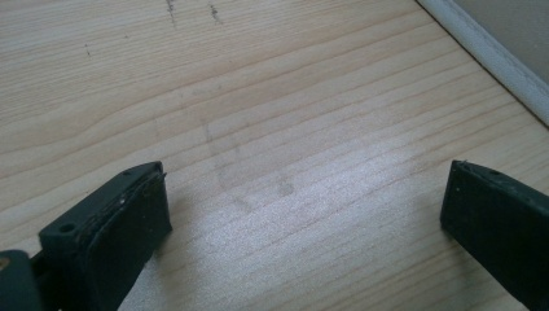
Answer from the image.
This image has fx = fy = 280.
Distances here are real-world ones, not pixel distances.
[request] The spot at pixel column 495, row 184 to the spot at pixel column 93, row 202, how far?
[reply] About 3.6 inches
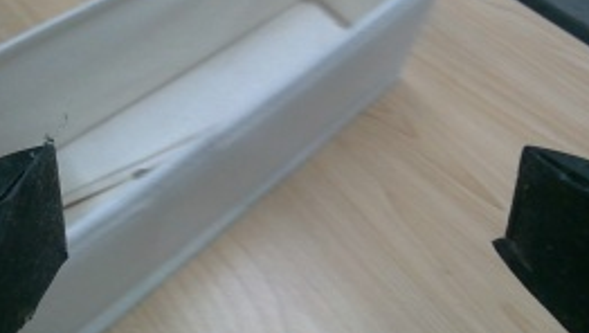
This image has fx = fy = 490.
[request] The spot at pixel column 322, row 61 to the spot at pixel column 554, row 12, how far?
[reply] About 55.4 inches
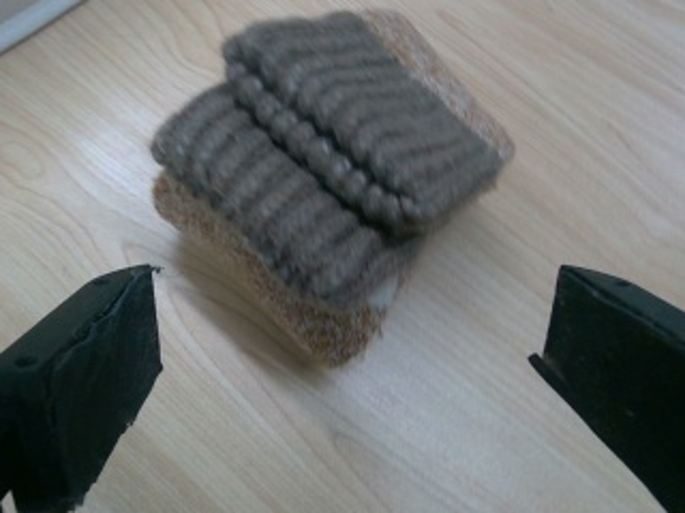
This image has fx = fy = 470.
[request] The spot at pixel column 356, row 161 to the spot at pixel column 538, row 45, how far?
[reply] About 8.4 inches
